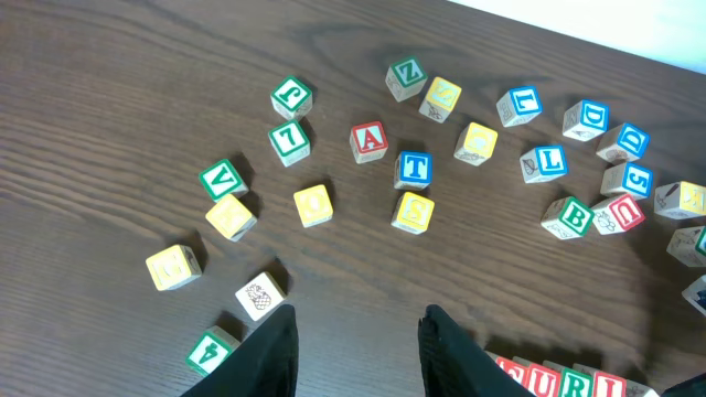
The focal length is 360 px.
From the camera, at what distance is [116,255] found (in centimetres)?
33.0

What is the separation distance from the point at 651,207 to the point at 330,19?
41.3 centimetres

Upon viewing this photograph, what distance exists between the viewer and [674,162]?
40.5cm

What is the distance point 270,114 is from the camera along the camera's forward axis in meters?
0.373

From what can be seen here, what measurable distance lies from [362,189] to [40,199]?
0.306 m

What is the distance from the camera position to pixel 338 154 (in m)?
0.370

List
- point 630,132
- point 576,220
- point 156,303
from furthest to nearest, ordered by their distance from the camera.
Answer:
point 630,132
point 576,220
point 156,303

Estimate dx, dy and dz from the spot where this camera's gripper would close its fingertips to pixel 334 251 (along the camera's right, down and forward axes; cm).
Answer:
(-1.9, 1.8, 25.4)

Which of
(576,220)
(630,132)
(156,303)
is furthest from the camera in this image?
(630,132)

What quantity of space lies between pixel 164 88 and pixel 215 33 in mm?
82

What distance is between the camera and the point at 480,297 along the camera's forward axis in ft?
1.157

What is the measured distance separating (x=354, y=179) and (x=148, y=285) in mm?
218

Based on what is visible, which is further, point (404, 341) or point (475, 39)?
point (475, 39)

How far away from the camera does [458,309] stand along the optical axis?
1.143ft

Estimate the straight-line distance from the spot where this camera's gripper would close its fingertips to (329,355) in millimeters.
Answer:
259

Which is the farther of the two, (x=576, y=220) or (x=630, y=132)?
(x=630, y=132)

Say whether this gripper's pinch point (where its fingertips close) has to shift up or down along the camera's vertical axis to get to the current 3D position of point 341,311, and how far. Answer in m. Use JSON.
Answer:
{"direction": "down", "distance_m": 0.073}

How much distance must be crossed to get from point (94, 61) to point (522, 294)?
500 mm

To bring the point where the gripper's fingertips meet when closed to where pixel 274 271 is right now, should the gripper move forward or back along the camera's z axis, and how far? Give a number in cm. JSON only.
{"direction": "forward", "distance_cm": 24.5}

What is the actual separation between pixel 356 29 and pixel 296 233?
23.9cm

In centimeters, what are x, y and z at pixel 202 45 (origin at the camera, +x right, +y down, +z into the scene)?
(-16.5, -16.5, 38.2)

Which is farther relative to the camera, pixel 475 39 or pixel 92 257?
pixel 475 39

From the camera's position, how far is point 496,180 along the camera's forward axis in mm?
380

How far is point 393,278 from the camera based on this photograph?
34.9 centimetres

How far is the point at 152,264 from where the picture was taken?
11.91 inches

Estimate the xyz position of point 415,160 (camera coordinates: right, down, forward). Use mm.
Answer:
(57, -37, 344)

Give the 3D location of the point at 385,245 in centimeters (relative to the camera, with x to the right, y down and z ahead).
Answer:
(3.0, 4.6, 35.5)
